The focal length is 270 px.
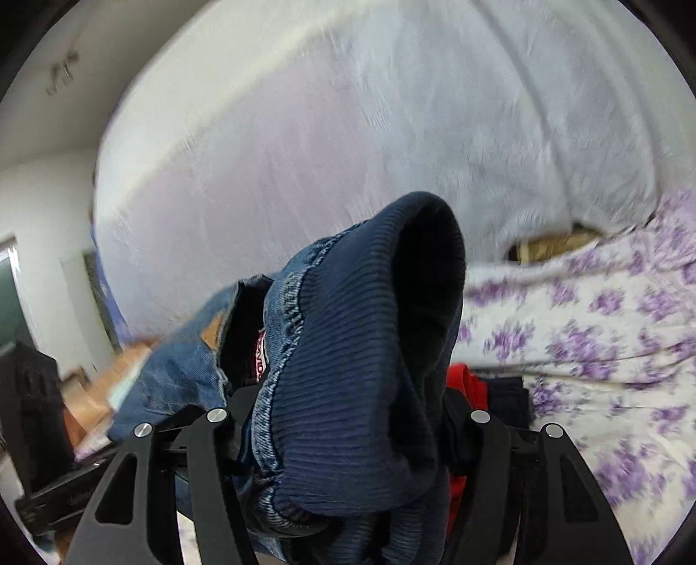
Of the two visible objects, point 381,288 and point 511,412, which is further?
point 511,412

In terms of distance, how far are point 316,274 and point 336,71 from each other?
1.627 feet

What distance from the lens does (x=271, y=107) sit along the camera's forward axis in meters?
0.438

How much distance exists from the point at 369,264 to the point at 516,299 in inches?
13.14

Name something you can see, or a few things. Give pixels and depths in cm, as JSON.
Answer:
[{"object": "red garment", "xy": [468, 383], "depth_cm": 20.7}, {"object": "ribbed navy waistband", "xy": [361, 348], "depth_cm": 5.8}]

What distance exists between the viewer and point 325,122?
411mm

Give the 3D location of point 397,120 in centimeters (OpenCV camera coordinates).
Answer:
(7.6, -27.6, 35.2)

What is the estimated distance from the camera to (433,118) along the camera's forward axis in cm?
32.4

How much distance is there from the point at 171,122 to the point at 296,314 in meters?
0.846

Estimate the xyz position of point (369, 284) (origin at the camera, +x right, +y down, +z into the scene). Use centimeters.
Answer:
(0.5, -0.3, 6.1)

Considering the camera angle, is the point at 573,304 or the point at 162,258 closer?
the point at 573,304

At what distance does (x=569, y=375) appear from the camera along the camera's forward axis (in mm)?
216

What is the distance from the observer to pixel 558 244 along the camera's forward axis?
0.318 metres

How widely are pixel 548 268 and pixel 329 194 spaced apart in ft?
1.257

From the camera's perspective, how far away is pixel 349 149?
412mm

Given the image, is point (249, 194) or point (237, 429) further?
point (249, 194)

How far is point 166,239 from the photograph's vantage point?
0.651 meters

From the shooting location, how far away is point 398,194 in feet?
1.313
